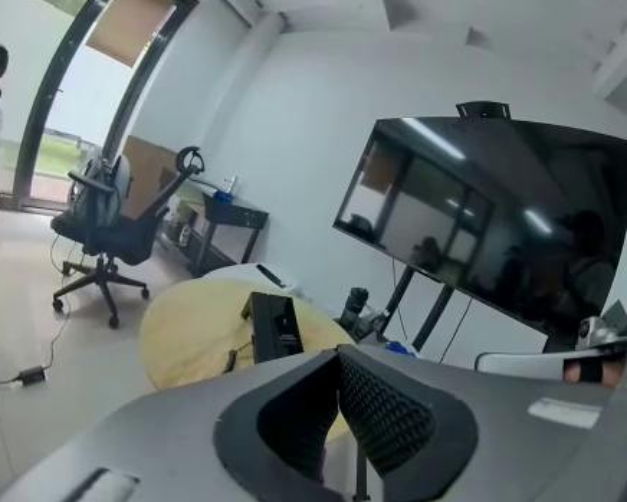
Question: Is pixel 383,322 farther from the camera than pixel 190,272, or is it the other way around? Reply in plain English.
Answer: Between pixel 383,322 and pixel 190,272, the more distant from the lens is pixel 190,272.

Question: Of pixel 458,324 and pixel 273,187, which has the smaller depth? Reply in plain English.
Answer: Of pixel 458,324 and pixel 273,187, the shallower in depth is pixel 458,324.

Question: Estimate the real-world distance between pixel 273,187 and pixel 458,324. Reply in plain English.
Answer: A straight line from pixel 273,187 to pixel 458,324 would be 4.9 ft long.

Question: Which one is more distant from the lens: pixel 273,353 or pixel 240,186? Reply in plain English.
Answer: Of the pair pixel 273,353 and pixel 240,186, the one farther out is pixel 240,186.

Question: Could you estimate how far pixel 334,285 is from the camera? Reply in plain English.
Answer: The camera is separated from pixel 334,285 by 4.5 ft.

